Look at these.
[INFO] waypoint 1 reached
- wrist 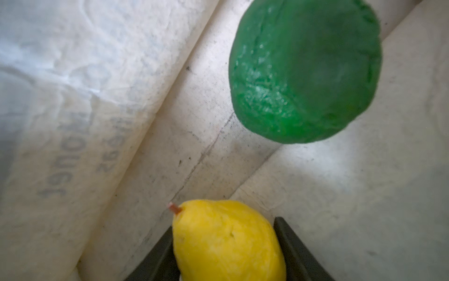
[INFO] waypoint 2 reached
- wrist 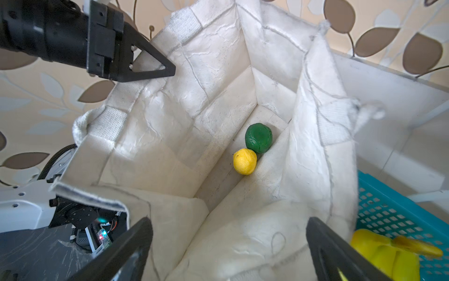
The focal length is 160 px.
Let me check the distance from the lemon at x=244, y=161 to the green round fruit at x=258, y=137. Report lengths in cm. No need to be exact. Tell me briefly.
~6cm
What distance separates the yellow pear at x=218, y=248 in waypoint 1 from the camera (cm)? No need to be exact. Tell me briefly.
6cm from the camera.
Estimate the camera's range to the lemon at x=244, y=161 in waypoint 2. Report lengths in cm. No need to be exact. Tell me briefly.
Somewhere near 34cm.
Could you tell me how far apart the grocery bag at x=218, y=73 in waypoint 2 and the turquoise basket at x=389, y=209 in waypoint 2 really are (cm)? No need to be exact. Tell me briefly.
It comes to 34cm.
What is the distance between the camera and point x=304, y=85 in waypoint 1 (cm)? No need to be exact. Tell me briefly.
That's 6cm.
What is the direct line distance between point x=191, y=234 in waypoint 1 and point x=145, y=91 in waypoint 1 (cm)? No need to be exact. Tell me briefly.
About 7cm.
